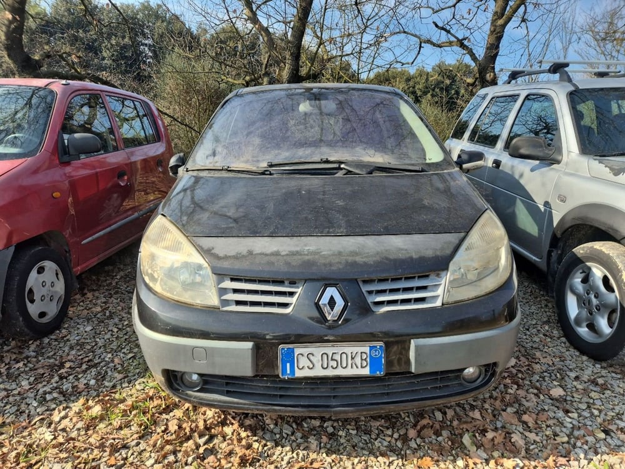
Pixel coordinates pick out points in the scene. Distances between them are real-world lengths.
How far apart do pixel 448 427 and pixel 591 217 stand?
1.75m

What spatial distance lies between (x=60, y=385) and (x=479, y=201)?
275cm

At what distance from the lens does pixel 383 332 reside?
1.74 meters

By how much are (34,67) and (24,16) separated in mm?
909

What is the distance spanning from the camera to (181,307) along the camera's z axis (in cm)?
183

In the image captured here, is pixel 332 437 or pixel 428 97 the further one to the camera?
pixel 428 97

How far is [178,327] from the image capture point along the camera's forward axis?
1.81 meters

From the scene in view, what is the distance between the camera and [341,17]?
28.5 ft

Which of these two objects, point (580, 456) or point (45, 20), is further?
point (45, 20)

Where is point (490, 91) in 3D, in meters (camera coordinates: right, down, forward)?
(2.16, -1.73, 5.01)

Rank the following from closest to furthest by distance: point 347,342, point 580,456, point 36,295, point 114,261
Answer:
point 347,342 → point 580,456 → point 36,295 → point 114,261

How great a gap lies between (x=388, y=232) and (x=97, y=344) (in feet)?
7.63

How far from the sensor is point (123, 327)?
324 centimetres

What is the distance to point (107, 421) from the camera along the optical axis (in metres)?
2.27

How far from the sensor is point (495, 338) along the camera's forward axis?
1.84 metres

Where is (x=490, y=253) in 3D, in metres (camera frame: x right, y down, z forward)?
(0.85, 0.09, 1.97)

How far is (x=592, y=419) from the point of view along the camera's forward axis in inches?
91.0

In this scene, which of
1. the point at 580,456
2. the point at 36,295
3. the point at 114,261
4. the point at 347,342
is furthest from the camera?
the point at 114,261

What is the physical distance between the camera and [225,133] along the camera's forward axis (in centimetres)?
294

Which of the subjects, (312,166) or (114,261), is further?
(114,261)

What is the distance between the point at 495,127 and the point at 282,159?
9.82 ft

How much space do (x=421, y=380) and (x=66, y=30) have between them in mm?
10618

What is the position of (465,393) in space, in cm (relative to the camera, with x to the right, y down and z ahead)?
(70, 72, 189)
